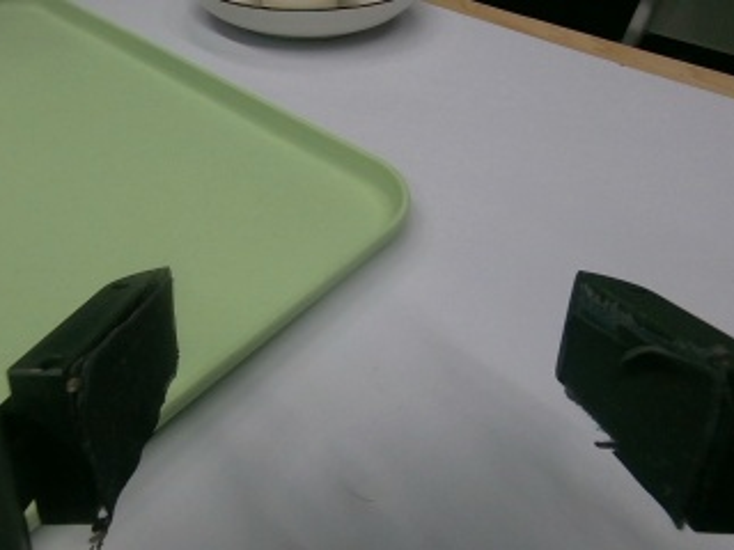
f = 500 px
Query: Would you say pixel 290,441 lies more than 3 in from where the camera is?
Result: yes
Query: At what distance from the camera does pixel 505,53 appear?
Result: around 36.0 cm
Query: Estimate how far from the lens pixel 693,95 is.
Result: around 33.7 cm
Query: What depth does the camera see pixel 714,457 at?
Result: around 6.8 cm
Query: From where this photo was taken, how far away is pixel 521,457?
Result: around 15.5 cm
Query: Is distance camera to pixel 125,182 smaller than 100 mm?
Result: no
